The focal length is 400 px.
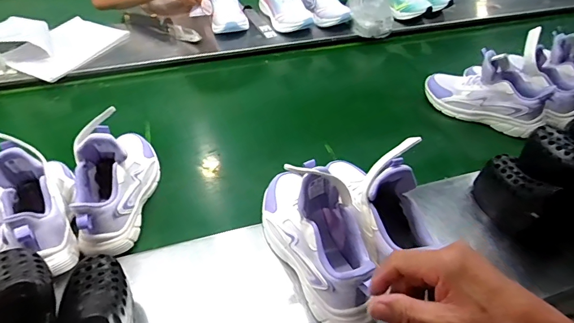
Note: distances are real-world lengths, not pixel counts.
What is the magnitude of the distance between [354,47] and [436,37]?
0.880ft

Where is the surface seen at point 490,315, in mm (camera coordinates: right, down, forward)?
(146, 110, 285)

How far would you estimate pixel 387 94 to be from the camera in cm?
87.7

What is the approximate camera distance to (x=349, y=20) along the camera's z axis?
1.099m

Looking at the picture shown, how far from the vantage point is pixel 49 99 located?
3.066 feet

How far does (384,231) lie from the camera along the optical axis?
0.492 metres

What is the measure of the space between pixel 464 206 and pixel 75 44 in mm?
945

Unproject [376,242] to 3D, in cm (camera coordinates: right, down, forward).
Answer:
(11.3, 10.2, 50.0)

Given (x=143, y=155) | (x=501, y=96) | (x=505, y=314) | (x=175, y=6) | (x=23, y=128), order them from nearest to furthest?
(x=505, y=314), (x=143, y=155), (x=501, y=96), (x=23, y=128), (x=175, y=6)

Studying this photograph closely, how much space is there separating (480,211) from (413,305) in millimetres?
377

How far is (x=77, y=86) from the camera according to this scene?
93.8cm

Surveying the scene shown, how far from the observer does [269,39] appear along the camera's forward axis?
107.8 cm

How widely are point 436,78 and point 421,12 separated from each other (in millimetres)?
342

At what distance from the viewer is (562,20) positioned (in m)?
1.080

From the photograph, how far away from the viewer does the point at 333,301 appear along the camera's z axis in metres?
0.463

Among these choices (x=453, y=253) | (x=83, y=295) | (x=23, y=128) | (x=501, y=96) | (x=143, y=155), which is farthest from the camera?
(x=23, y=128)

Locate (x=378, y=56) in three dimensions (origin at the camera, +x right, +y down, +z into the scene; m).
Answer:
(0.254, -0.290, 1.099)

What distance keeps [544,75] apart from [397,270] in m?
0.662

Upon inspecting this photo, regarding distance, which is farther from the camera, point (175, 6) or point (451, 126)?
point (175, 6)

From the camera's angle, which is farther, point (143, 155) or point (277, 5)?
point (277, 5)

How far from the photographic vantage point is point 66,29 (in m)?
1.025

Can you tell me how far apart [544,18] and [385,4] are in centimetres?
46.0
